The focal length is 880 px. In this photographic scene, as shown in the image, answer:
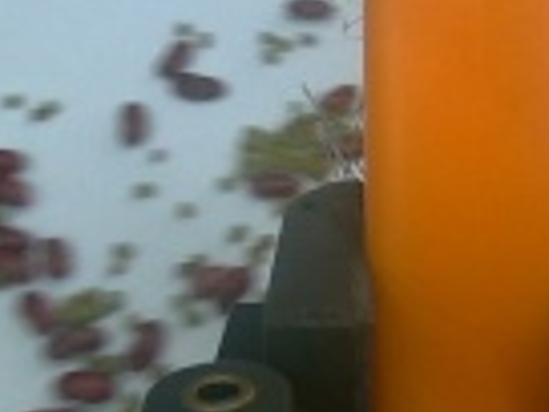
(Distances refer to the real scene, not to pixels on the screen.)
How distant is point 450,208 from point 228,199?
0.198 meters

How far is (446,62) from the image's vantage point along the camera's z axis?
0.070 m

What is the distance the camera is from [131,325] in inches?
9.52

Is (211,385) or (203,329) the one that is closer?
(211,385)

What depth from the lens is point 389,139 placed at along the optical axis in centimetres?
7.2

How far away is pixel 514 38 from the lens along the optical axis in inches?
2.71

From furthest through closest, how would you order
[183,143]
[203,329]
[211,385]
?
[183,143]
[203,329]
[211,385]

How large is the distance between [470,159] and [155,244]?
195 millimetres

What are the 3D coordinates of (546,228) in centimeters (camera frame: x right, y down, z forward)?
(2.2, 0.2, 7.0)

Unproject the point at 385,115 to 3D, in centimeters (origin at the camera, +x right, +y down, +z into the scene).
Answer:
(0.9, -0.7, 7.2)

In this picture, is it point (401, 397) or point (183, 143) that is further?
point (183, 143)

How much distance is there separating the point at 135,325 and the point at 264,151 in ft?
0.225

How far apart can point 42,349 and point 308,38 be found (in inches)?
5.33

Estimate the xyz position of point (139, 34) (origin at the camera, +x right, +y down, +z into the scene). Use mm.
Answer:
(-44, -57, 309)

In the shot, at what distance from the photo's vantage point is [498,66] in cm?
6.9

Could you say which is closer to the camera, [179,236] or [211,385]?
[211,385]

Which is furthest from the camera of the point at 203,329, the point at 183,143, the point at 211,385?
the point at 183,143

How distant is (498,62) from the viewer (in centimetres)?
6.9

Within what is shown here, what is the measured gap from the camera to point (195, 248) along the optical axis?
0.256 meters

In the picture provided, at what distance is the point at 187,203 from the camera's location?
0.266 meters

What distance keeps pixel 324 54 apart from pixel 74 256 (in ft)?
0.351

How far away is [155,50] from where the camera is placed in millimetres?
304

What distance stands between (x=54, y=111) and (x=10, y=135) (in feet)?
0.051
